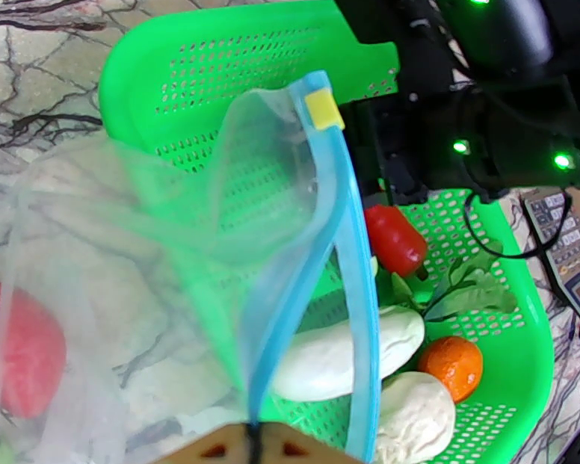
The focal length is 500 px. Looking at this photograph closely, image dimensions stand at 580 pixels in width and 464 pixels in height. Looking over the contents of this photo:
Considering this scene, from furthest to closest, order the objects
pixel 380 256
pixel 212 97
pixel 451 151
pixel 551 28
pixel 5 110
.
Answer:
1. pixel 380 256
2. pixel 212 97
3. pixel 5 110
4. pixel 451 151
5. pixel 551 28

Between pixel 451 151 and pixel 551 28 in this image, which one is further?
pixel 451 151

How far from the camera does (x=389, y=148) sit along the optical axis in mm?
267

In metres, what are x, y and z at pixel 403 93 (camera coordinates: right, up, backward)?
(0.065, 0.077, -0.270)

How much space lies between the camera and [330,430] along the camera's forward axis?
34.4 centimetres

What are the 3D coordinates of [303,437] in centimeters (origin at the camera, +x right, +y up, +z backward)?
(0.3, -3.7, -8.4)

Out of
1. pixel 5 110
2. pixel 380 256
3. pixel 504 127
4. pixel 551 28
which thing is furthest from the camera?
pixel 380 256

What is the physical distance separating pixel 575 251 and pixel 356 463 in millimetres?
639

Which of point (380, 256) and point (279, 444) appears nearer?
point (279, 444)

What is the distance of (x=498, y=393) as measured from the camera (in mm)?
379

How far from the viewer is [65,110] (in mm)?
326

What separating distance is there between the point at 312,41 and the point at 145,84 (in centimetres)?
15.1

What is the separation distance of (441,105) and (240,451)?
22.4 cm

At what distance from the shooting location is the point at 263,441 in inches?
3.25

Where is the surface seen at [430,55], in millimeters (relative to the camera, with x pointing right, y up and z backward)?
(81, 98, -264)

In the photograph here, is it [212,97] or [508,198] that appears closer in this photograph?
[212,97]

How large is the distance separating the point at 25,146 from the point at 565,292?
58.9cm

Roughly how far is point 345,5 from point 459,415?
32.5cm

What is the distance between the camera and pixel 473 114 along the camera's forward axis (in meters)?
0.236

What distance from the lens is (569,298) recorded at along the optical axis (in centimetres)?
53.7

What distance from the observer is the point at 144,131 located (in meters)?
0.340

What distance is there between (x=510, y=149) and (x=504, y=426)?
23.4cm

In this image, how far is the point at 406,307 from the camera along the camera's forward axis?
1.209 ft
